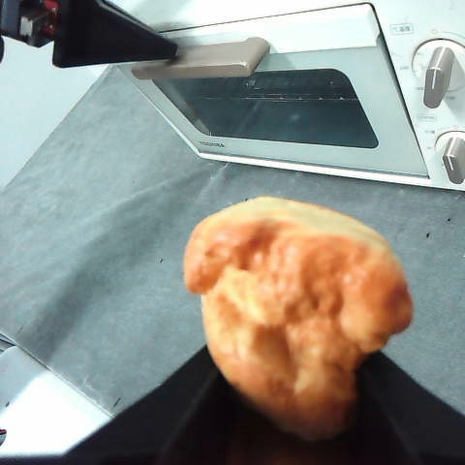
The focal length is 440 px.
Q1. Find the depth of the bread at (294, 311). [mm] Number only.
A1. 83

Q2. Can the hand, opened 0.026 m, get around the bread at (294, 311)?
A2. no

